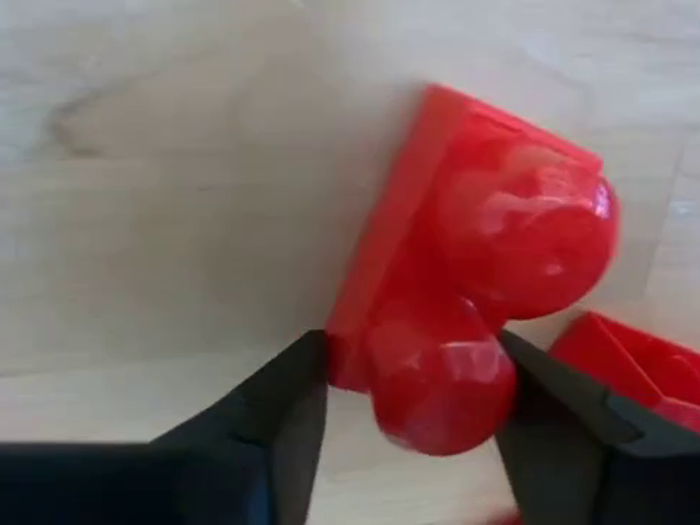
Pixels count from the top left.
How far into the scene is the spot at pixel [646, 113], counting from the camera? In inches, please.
4.3 inches.
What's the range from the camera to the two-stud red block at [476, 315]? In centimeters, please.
8.4 centimeters.
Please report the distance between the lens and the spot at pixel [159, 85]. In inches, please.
3.5 inches.
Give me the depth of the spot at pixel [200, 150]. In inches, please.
3.7 inches.
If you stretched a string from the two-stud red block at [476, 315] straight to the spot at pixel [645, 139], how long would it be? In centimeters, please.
6.9 centimeters.
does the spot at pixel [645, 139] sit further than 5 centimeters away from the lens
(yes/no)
Yes.
